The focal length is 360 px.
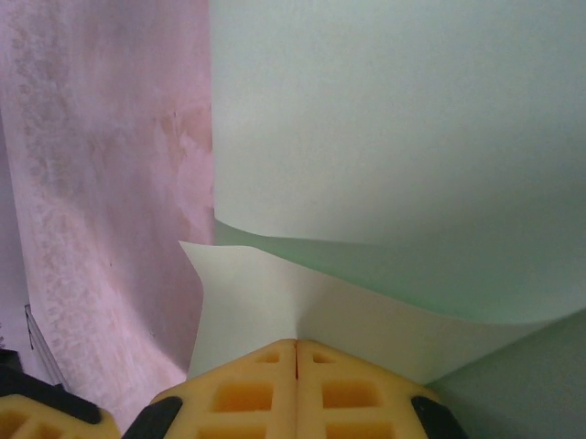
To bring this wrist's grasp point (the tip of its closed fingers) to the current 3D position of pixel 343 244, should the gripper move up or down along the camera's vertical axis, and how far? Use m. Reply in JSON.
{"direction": "up", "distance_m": 0.031}

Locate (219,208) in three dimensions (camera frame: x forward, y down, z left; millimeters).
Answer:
(116, -5, 24)

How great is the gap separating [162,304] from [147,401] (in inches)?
2.96

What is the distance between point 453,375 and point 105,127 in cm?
18.8

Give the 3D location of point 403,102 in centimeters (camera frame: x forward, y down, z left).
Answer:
(6.6, -2.2, -2.0)

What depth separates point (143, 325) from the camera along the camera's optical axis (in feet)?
0.607

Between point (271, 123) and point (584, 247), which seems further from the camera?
point (271, 123)

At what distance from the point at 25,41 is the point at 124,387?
283mm

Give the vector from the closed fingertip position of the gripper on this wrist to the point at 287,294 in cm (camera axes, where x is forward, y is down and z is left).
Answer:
(0.4, -1.6, 0.2)

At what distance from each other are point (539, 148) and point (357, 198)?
0.034 metres

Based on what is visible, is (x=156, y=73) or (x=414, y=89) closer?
(x=414, y=89)

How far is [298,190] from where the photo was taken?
0.089m

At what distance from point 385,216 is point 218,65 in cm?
6.9

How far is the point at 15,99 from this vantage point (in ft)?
1.187

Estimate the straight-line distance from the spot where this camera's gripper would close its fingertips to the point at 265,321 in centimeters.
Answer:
1.7

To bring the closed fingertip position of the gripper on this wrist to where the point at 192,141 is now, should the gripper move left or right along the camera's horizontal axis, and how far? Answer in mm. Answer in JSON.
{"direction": "left", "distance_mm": 35}

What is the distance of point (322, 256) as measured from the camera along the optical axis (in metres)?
0.087

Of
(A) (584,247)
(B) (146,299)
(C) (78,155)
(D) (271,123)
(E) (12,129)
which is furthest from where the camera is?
(E) (12,129)

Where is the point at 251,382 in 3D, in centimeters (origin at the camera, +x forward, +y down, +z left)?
(7.1, 3.1, 0.8)

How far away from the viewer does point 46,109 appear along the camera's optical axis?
27.3 cm

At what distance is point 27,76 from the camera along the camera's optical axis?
30.2 cm

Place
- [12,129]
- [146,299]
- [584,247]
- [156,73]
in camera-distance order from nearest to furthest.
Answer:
1. [584,247]
2. [156,73]
3. [146,299]
4. [12,129]

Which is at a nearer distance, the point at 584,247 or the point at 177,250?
the point at 584,247

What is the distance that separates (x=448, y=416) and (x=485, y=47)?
0.059m

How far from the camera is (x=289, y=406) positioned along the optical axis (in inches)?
2.41

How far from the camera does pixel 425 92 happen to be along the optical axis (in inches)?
2.48

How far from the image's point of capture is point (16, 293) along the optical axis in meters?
0.558
